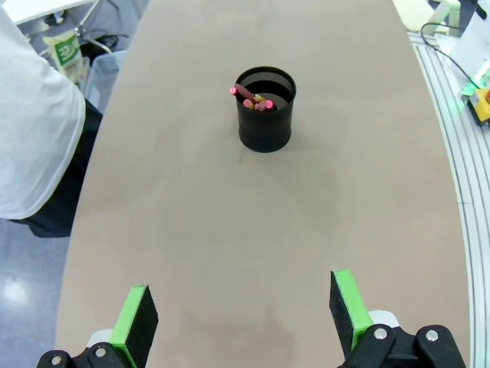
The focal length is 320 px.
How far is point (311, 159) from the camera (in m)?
0.477
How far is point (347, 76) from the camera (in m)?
0.538
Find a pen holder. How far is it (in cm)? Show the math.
Position in the image: (264, 130)
Endpoints: (265, 66), (265, 151)
Apparent size = 151 - 66 = 85 px
True size ~ 12.5 cm
Depth = focal length * true size / apparent size = 320 * 12.5 / 85 = 47.1 cm
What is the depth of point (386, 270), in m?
0.403
